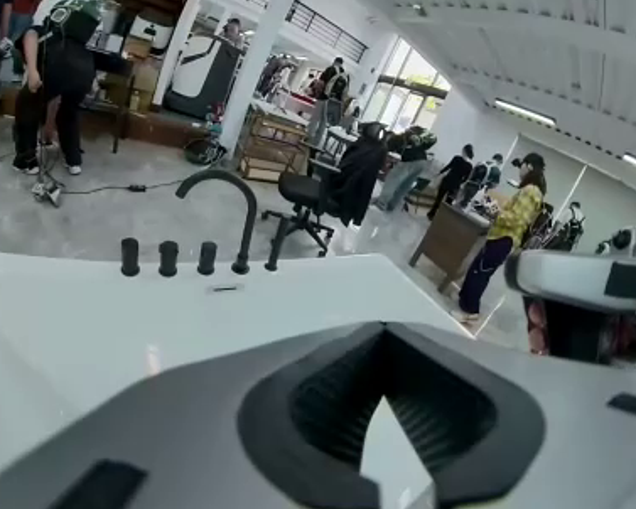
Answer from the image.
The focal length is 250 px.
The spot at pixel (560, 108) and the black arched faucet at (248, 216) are 446cm apart.
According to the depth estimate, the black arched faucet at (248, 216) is 66cm from the camera.
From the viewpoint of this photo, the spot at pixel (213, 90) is 262cm away.
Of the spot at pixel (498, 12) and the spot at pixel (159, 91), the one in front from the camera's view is the spot at pixel (498, 12).
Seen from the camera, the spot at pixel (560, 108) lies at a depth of 225cm.
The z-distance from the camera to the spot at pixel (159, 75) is 217cm.
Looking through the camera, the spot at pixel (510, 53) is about 193cm away.
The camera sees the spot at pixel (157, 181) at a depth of 194cm.
